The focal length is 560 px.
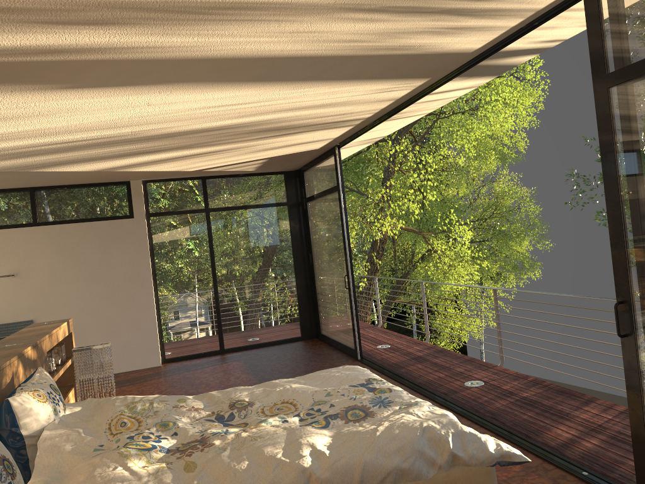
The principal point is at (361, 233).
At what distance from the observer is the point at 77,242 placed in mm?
7103

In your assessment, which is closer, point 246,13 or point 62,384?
point 246,13

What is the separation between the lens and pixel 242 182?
7.94m

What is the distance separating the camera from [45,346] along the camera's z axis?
3.80 m

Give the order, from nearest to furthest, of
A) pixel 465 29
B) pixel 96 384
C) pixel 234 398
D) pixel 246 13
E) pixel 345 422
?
pixel 246 13, pixel 345 422, pixel 465 29, pixel 234 398, pixel 96 384

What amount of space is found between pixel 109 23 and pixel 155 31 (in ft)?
0.57

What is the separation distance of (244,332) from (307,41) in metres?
6.10

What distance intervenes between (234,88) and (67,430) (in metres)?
1.81

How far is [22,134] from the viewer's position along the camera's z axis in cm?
265

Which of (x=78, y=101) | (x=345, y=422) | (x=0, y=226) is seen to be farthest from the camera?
(x=0, y=226)

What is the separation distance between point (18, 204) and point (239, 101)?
5.30 meters

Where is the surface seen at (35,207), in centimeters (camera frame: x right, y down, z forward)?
(-411, -33, 703)

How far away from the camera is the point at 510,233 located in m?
17.4

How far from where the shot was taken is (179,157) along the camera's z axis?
4.47 metres

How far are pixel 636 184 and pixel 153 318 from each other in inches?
254

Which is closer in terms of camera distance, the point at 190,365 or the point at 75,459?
the point at 75,459

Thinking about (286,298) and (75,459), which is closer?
(75,459)

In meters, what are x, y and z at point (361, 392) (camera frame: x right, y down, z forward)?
(0.00, 0.86, 2.99)

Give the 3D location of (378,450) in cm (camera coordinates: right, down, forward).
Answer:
(7, 86, 220)

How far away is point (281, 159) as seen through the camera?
6.42m

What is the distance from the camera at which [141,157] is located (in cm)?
404

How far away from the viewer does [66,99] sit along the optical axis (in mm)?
2295

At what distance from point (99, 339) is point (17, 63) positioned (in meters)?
6.10
